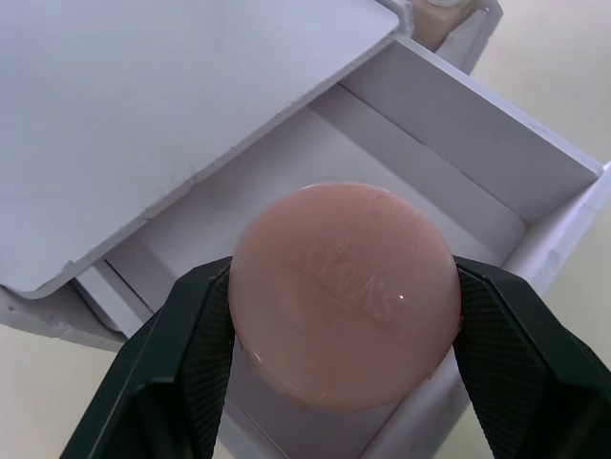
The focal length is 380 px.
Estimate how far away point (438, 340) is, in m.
0.077
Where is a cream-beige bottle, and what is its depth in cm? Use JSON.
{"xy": [437, 18], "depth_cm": 21.0}
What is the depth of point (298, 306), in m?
0.076
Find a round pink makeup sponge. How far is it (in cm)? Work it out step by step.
Location: (345, 289)
Opposite edges: (229, 296), (459, 296)
Size in pixels = 459 - 229 = 230 px
True size ≈ 4.9 cm
Depth = focal length · true size / size in pixels = 380 · 4.9 / 230 = 8.1 cm
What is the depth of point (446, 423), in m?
0.091
